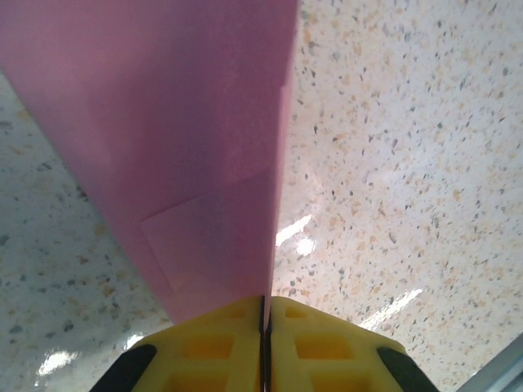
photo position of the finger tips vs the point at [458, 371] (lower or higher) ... Higher.
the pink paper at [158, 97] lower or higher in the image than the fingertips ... Higher.
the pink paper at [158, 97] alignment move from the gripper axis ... Left: 0.03 m and up: 0.06 m.
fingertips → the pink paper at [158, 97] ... 0.07 m.
